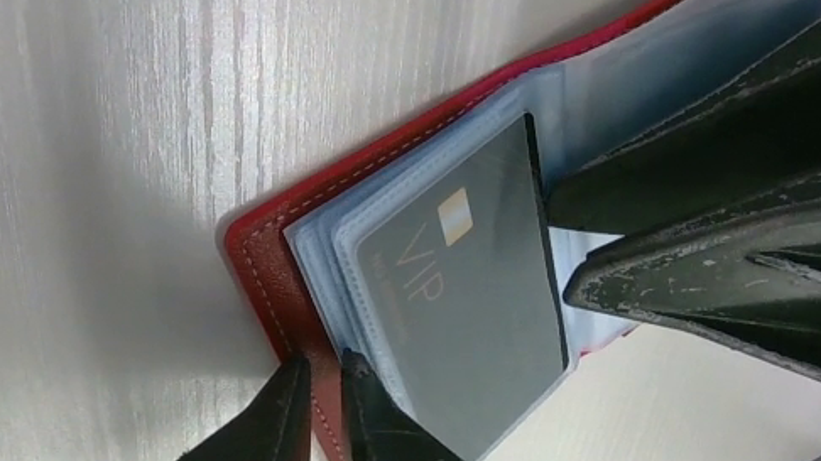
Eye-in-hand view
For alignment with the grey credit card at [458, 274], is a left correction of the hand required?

No

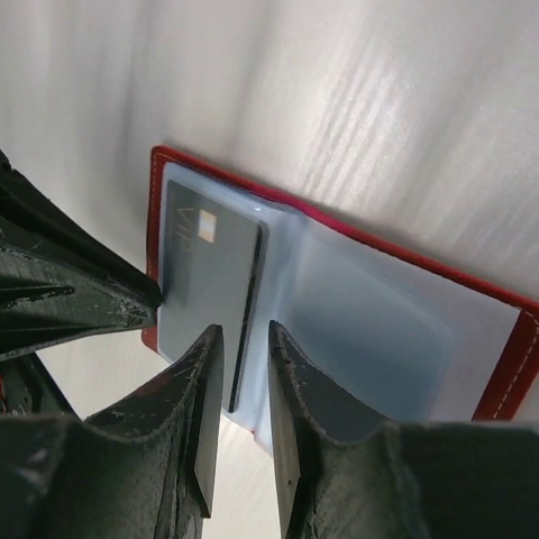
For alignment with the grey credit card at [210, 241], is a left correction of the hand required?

Yes

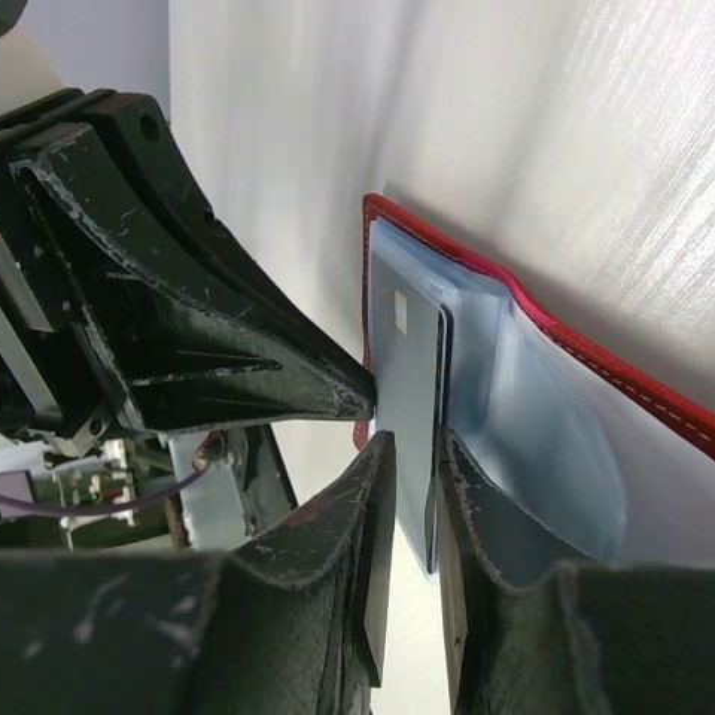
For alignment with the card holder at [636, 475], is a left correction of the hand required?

No

